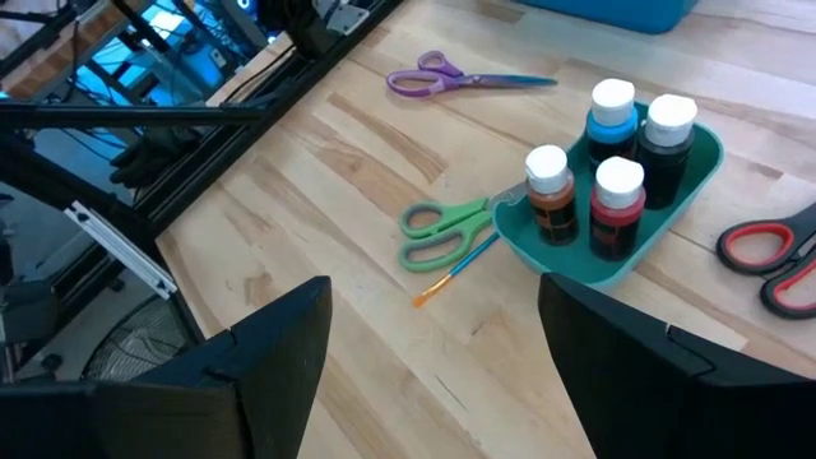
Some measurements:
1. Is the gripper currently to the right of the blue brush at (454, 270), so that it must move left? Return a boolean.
False
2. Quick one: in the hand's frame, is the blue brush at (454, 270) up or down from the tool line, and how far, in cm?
Down: 11.5 cm.
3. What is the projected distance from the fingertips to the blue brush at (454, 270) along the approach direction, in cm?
Roughly 24.1 cm.
